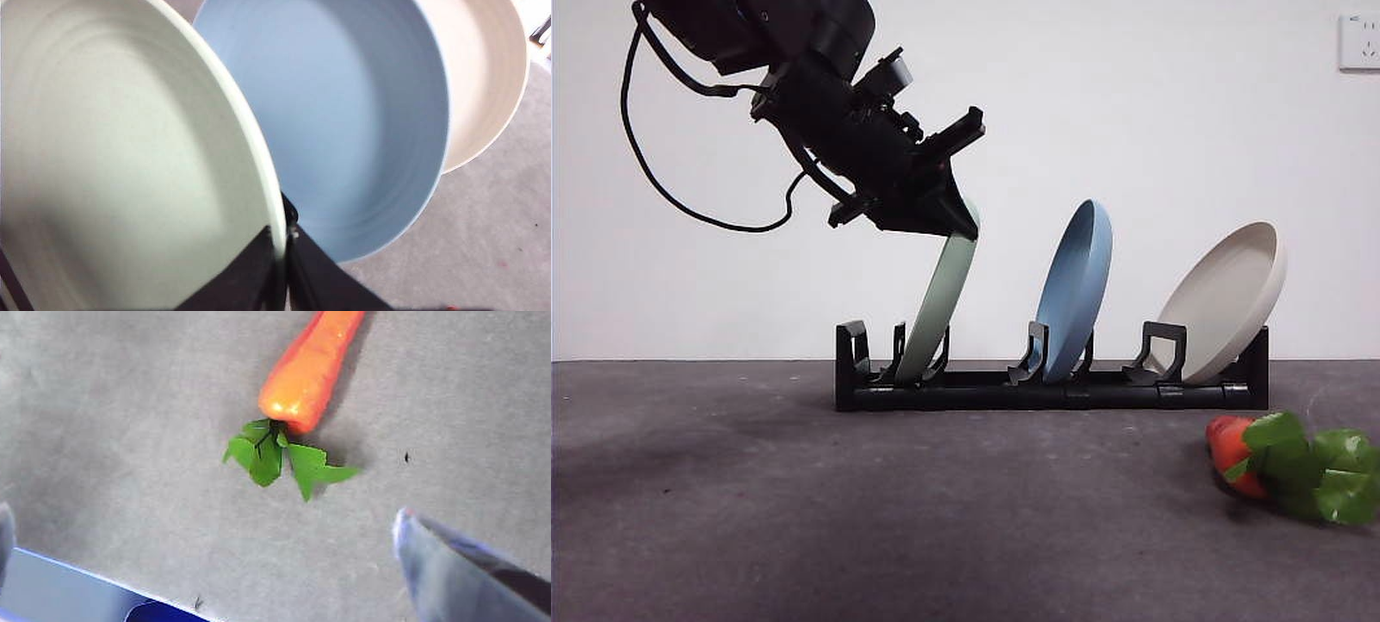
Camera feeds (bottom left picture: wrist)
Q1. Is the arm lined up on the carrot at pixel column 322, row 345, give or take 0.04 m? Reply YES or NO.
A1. NO

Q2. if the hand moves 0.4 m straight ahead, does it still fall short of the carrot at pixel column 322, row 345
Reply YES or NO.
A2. NO

